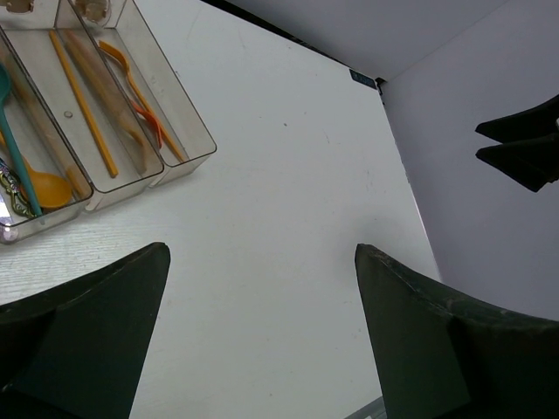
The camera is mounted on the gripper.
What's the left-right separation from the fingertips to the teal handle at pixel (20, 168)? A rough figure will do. About 0.24 m to the left, I think.
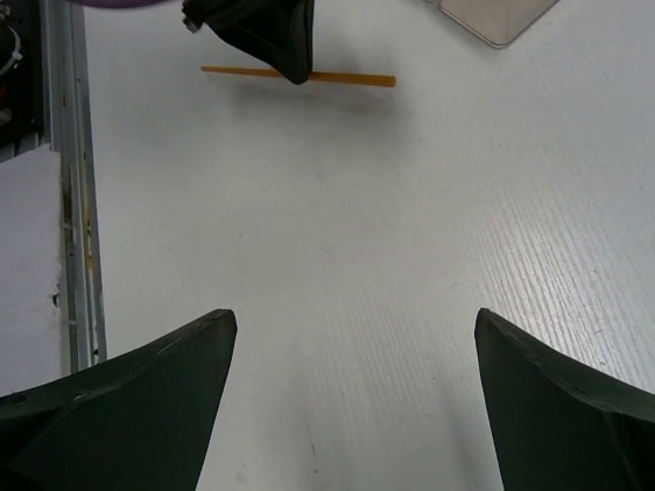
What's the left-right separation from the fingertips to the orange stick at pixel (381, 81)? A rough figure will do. About 0.01 m to the right, I think.
